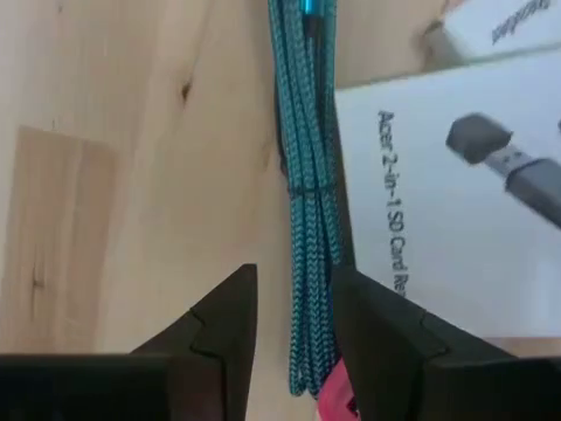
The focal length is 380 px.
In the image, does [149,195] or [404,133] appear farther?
[149,195]

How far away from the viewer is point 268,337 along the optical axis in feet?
0.480

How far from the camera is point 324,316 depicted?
120 mm

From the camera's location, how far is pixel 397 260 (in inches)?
4.44

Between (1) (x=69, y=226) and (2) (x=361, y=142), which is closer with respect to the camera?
(2) (x=361, y=142)

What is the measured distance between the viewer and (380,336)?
0.074m

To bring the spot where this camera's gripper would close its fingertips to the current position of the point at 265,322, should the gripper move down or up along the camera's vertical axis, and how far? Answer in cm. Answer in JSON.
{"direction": "down", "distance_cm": 2.4}

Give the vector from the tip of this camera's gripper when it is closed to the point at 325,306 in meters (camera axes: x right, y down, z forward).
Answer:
(0.009, 0.011, 0.010)

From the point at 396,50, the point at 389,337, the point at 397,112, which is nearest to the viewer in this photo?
the point at 389,337

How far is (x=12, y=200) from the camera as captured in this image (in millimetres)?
134

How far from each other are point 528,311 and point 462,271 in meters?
0.023

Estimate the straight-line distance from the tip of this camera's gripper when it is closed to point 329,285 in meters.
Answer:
0.016

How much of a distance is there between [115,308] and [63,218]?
39 millimetres

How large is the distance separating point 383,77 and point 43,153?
12.1 centimetres

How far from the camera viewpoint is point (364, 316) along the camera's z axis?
0.268ft

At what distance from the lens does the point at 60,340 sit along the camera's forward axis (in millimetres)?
146

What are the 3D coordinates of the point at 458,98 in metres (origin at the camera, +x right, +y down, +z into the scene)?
(0.047, -0.030, 0.103)

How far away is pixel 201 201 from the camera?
0.135 metres

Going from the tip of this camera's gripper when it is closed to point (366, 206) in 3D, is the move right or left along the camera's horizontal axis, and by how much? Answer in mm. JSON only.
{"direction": "right", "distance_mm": 20}

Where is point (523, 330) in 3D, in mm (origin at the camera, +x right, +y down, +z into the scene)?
(71, 35, 115)

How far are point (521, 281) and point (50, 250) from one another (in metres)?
0.157

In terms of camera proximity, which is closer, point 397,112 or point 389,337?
point 389,337

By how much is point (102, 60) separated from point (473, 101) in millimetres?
115

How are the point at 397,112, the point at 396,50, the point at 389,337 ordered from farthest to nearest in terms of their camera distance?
the point at 396,50, the point at 397,112, the point at 389,337

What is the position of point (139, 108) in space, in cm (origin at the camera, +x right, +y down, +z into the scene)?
(-4.9, -3.5, 12.9)

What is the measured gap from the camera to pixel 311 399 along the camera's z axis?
0.153 metres

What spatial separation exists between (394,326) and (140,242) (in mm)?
100
